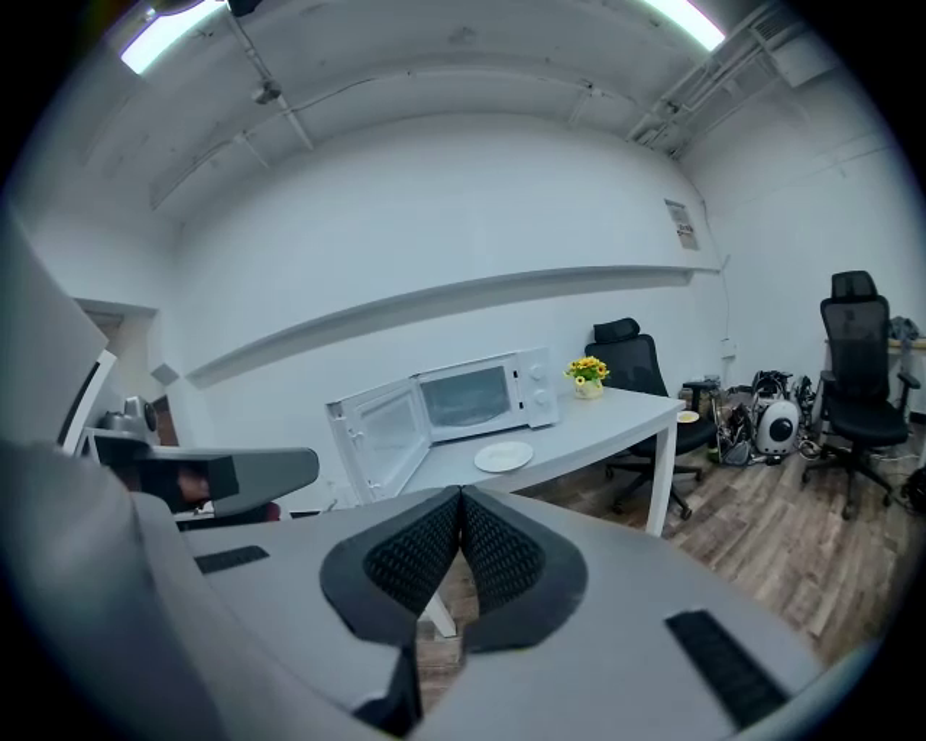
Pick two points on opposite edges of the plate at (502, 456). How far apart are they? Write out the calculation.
True size ≈ 14.5 cm
Edge pixels: (477, 464), (531, 449)
Size in pixels = √((531 - 477)² + (464 - 449)²) = 56 px
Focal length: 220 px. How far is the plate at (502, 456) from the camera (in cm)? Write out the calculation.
Depth = focal length · true size / size in pixels = 220 · 14.5 / 56 = 57.0 cm
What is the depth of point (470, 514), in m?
0.095
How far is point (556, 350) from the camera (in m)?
1.483
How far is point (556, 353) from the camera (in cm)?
148.4
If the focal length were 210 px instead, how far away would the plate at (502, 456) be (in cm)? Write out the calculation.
Depth = focal length · true size / size in pixels = 210 · 14.5 / 56 = 54.4 cm
